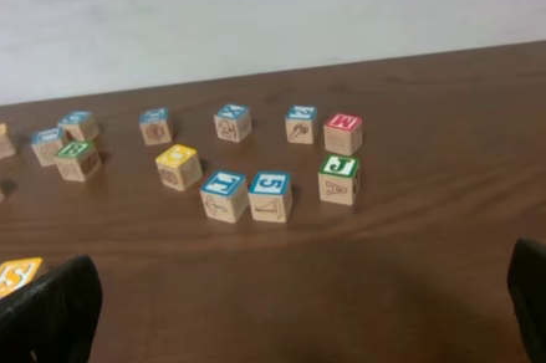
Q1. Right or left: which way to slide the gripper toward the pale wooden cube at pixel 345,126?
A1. right

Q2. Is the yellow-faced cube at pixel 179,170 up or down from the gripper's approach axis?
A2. down

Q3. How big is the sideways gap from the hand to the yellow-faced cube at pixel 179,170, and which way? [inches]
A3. 4.2 inches left

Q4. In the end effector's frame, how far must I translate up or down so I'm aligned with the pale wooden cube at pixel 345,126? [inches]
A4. 3.4 inches down

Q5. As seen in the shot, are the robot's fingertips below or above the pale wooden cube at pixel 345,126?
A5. below

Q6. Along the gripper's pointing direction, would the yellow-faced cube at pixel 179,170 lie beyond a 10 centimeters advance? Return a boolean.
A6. true

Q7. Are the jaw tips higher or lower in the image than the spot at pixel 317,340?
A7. higher

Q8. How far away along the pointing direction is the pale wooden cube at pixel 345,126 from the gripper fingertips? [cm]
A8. 30.2 centimeters

